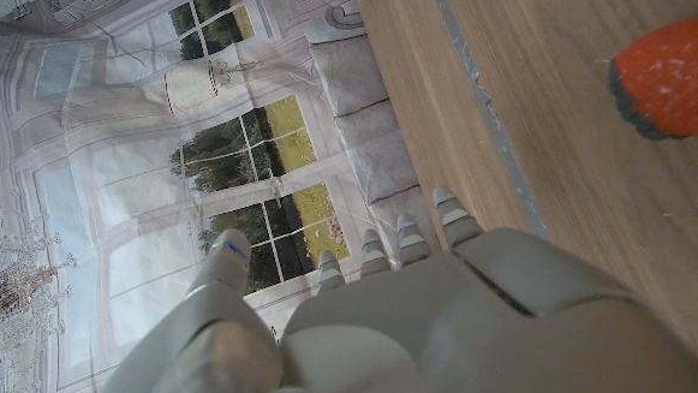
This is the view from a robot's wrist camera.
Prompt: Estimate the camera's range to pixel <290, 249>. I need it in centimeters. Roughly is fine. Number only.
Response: 48

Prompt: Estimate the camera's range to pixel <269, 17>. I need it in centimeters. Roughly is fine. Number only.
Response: 65

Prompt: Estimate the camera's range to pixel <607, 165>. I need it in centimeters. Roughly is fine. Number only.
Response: 17

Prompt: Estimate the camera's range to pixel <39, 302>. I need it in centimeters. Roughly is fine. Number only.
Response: 49

